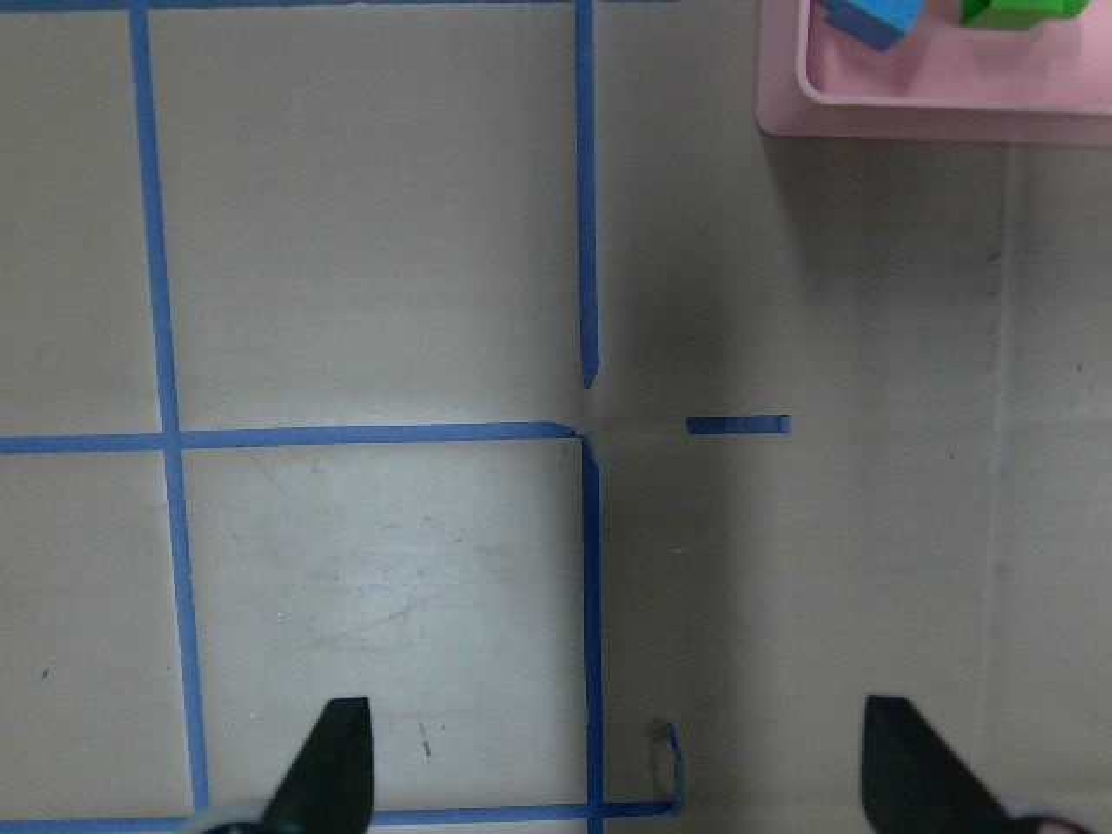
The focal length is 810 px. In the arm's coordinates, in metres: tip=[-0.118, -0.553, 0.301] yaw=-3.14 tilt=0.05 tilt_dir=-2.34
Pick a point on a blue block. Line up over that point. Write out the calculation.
Blue block: pixel (886, 26)
Going straight down, the gripper lands at: (569, 475)
Error right in the picture ≈ 0.165 m
Error up in the picture ≈ 0.234 m
Picture right, in the arm's axes = (cos(yaw), sin(yaw)) = (cos(-3.14), sin(-3.14)) = (-1.000, -0.002)
Picture up, in the arm's axes = (-sin(yaw), cos(yaw)) = (0.002, -1.000)
Move = error right * picture right + error up * picture up = 0.165 * (-1.000, -0.002) + 0.234 * (0.002, -1.000) = (-0.165, -0.234) m
Goal = tip + move = (-0.118, -0.553) + (-0.165, -0.234) = (-0.283, -0.787) m
Distance to move = sqrt((-0.165)^2 + (-0.234)^2) = 0.286 m
Lined up before moving (within 0.02 m)? 0.286 >= 0.02, so no
